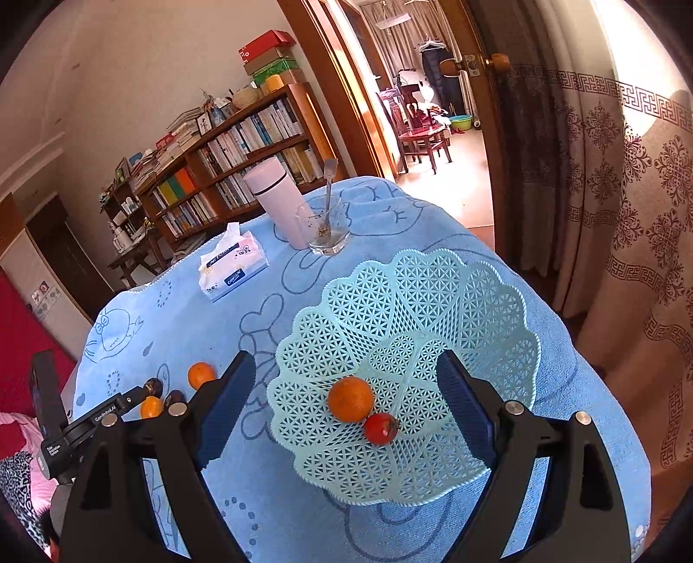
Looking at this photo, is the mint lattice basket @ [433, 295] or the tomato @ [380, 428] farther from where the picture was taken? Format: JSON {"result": "mint lattice basket"}
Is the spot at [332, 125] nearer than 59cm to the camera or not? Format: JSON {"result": false}
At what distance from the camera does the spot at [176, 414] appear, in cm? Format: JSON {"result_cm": 6.6}
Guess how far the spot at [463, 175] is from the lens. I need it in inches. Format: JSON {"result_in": 86.8}
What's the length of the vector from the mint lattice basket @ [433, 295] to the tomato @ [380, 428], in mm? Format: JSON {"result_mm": 131}
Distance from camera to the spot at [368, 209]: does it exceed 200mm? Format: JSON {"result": true}
